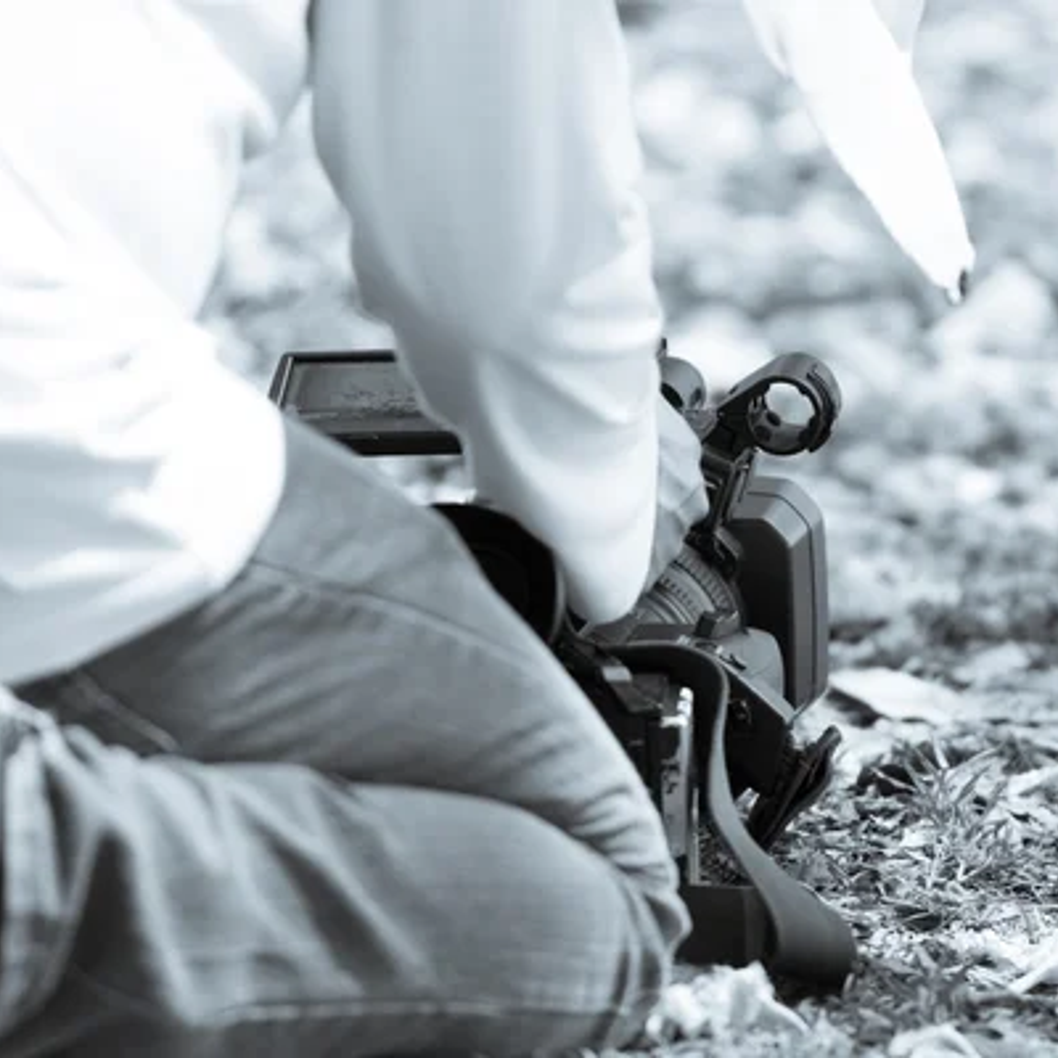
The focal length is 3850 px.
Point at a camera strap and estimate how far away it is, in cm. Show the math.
Location: (771, 892)
Edge pixels: (665, 644), (802, 985)
Size in the image = sqrt((802 - 665)**2 + (985 - 644)**2) = 367 px
Physical size ~ 16.3 cm
Distance from the camera = focal length * physical size / size in the image = 3850 * 16.3 / 367 = 171.0 cm
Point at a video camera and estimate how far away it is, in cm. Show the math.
Location: (678, 641)
Edge pixels: (392, 355), (853, 953)
Size in the image = sqrt((853 - 392)**2 + (953 - 355)**2) = 755 px
Physical size ~ 35.6 cm
Distance from the camera = focal length * physical size / size in the image = 3850 * 35.6 / 755 = 181.5 cm
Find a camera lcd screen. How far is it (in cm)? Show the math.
Location: (361, 403)
Edge pixels: (281, 368), (458, 445)
Size in the image = sqrt((458 - 281)**2 + (445 - 368)**2) = 193 px
Physical size ~ 9.1 cm
Distance from the camera = focal length * physical size / size in the image = 3850 * 9.1 / 193 = 181.5 cm
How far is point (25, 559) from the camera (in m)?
1.476
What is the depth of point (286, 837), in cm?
146.8
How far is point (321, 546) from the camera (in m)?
1.531
